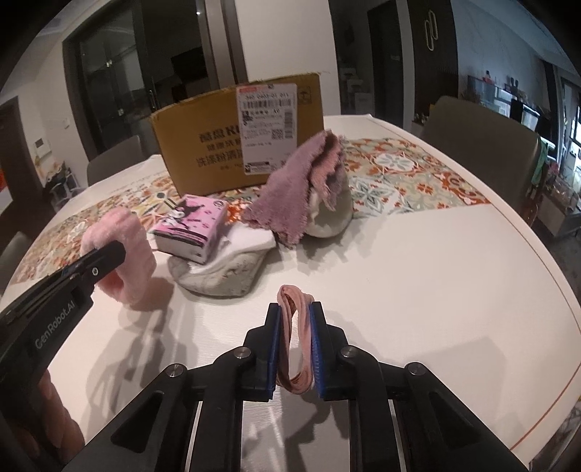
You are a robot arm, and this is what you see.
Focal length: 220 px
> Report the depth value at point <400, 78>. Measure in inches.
74.8 inches
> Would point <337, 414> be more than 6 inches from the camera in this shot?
No
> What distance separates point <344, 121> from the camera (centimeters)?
58.7 centimeters
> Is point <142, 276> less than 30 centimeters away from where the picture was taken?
Yes
